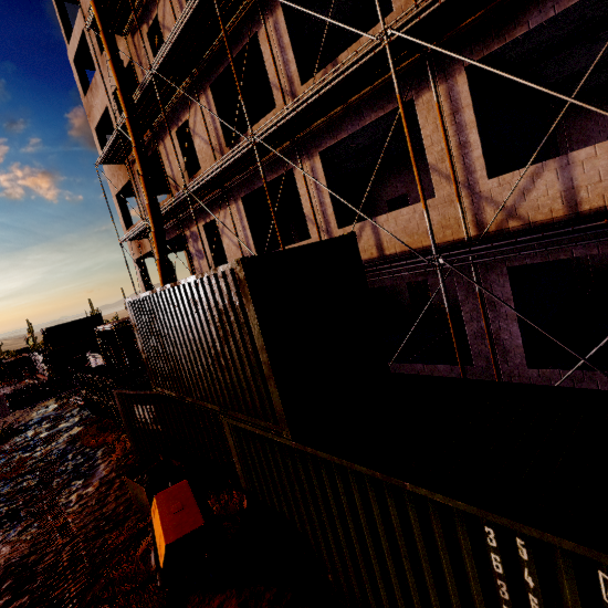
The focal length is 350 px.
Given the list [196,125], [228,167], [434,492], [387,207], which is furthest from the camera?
[387,207]

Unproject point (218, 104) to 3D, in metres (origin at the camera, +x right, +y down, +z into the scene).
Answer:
(-3.08, -7.17, 12.44)

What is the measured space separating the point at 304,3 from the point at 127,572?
14.9 metres

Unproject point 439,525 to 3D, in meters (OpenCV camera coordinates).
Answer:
(1.27, 2.08, 3.42)

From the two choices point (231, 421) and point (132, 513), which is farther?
point (132, 513)

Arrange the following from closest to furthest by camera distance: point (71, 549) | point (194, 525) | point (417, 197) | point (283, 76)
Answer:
point (194, 525), point (71, 549), point (283, 76), point (417, 197)

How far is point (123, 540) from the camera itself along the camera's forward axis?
304 inches

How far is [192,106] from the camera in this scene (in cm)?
1323

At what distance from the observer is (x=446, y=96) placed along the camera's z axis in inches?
286

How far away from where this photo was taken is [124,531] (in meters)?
7.95

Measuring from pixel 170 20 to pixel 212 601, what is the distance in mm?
17197

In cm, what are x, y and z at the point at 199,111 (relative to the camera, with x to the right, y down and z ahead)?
(-393, -727, 1302)

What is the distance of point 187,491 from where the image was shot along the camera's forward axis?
267 inches

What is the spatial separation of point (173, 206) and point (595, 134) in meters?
17.4

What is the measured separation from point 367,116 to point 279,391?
7059mm

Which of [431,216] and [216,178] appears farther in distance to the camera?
[216,178]

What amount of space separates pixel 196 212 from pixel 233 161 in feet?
17.3

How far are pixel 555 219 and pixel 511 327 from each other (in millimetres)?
2308

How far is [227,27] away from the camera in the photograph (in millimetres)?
10557

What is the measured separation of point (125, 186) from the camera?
1995 cm

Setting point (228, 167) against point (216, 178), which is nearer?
point (228, 167)

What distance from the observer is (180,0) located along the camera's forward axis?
474 inches

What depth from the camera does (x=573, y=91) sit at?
12877 millimetres
